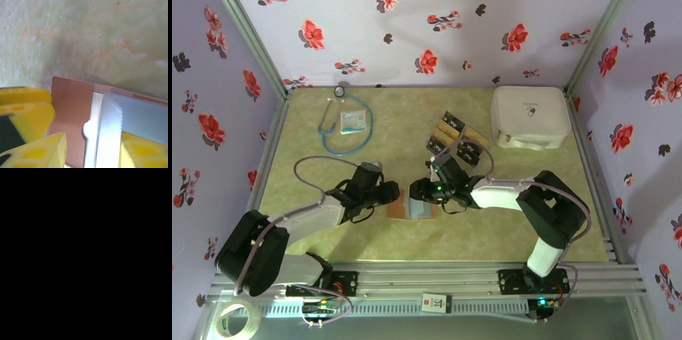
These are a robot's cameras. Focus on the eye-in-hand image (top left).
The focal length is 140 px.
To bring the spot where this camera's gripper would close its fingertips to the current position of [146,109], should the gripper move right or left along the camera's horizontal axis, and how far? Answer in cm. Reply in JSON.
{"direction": "right", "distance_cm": 4.5}

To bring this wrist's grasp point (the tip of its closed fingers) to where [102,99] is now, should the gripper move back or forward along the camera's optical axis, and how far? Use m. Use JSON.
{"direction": "forward", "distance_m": 0.046}

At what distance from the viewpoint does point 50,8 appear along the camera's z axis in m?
0.212

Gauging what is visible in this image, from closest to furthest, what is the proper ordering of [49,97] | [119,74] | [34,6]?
[119,74]
[49,97]
[34,6]

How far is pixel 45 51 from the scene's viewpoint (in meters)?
0.228

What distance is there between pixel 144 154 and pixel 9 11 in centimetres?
42.7

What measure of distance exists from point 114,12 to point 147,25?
0.037m

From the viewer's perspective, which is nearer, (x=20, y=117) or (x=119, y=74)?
(x=20, y=117)

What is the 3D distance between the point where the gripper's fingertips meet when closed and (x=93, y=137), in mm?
58

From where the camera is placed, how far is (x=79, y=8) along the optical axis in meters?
0.164

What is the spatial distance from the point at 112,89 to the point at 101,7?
0.285 feet

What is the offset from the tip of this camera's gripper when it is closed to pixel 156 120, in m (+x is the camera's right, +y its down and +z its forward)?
(0.050, -0.009, 0.007)

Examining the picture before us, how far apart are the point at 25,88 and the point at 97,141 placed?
108 millimetres

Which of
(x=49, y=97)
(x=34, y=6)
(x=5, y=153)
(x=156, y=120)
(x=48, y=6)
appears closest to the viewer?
(x=5, y=153)

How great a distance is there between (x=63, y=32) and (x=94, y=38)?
0.195ft

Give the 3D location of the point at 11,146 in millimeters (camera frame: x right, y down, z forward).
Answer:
(-54, 46, 102)

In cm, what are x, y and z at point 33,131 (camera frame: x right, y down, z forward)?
(-4.1, 3.9, 11.2)

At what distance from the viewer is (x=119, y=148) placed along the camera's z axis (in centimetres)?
7.8

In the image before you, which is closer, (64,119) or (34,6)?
(64,119)

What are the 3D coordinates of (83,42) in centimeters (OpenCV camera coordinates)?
(-0.1, -4.9, 16.2)

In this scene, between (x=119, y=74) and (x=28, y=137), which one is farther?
(x=119, y=74)

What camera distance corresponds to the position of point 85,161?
0.154 m

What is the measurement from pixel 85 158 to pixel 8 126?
0.315 ft

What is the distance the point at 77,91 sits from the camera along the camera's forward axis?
15.8cm

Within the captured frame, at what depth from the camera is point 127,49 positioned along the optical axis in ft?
0.398

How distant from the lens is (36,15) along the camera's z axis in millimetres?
246

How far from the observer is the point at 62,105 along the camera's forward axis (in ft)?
0.567
